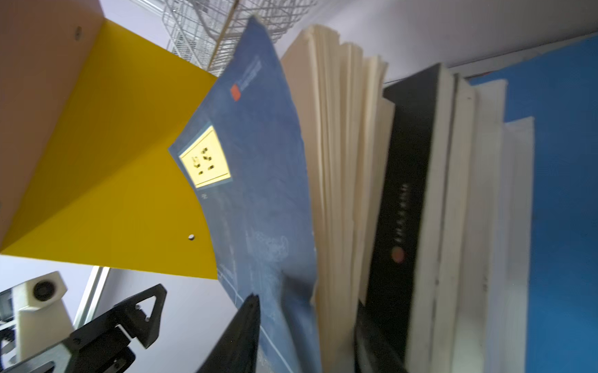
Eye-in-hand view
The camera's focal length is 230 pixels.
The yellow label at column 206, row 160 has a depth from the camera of 6.1 in.
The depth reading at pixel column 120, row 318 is 11.9 in.
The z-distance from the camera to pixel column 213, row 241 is 8.6 in.
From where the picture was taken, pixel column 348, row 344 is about 3.1 in away.
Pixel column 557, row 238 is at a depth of 4.3 in.
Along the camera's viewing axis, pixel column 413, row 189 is 3.9 in out.
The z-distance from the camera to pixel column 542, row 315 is 4.3 in.
